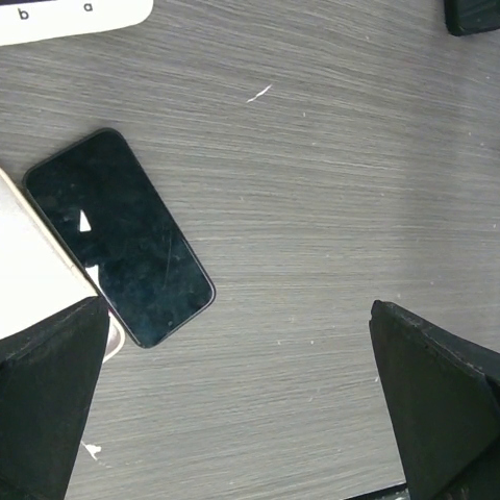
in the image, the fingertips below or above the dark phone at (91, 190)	below
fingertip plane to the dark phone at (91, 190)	13.9 centimeters
